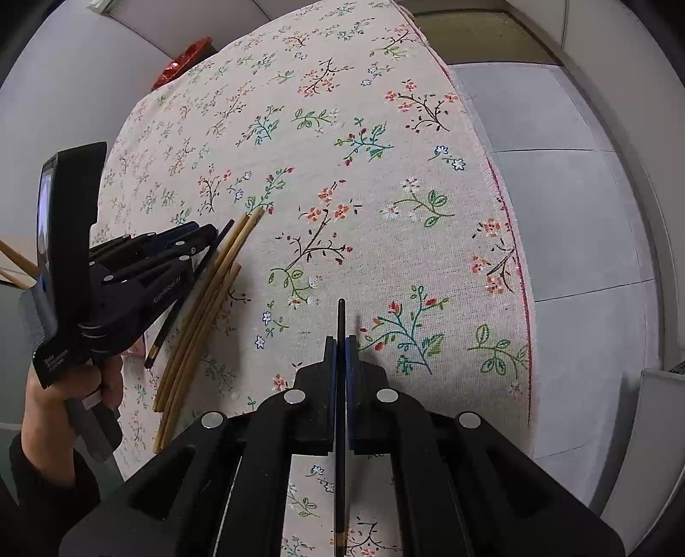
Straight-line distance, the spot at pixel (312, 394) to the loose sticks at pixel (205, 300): 146 mm.
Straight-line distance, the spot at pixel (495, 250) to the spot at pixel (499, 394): 73 mm.
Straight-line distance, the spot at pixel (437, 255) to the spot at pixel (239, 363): 148 mm.
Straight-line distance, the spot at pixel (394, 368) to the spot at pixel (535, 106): 646 mm.
